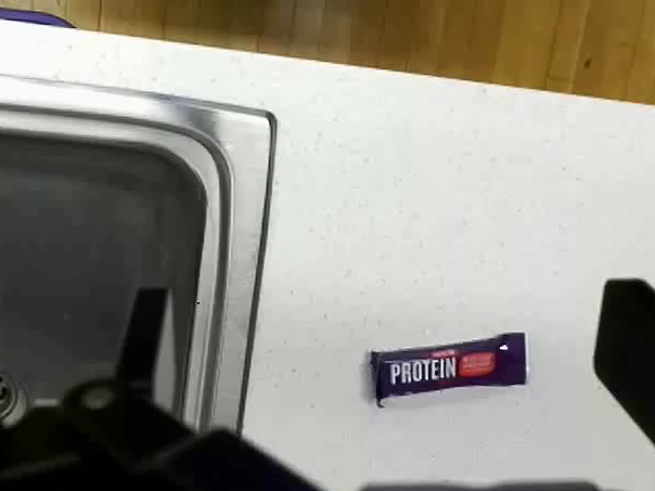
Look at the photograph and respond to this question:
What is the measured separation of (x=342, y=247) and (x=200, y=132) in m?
0.151

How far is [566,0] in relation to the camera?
62.44 inches

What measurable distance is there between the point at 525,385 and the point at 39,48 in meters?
0.501

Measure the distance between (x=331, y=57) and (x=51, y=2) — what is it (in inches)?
20.44

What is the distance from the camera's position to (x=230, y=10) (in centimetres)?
142.4

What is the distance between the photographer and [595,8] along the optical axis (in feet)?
5.265

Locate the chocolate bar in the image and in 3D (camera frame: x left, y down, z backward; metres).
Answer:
[451, 369], at (-0.104, 0.105, -0.695)

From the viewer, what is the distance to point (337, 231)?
65.4cm

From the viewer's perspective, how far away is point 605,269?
2.386ft

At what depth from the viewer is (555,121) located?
0.682 metres

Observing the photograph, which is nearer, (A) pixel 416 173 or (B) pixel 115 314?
(A) pixel 416 173

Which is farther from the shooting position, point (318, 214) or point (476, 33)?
point (476, 33)

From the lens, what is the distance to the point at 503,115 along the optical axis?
0.669m

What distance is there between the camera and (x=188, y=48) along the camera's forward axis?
589 mm

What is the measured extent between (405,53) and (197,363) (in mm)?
1022

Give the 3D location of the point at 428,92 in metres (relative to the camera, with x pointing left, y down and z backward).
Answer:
(-0.080, -0.123, -0.647)

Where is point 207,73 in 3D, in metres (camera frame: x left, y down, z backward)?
(0.092, -0.132, -0.597)

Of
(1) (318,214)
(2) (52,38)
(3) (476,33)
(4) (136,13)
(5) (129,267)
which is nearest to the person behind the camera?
(2) (52,38)
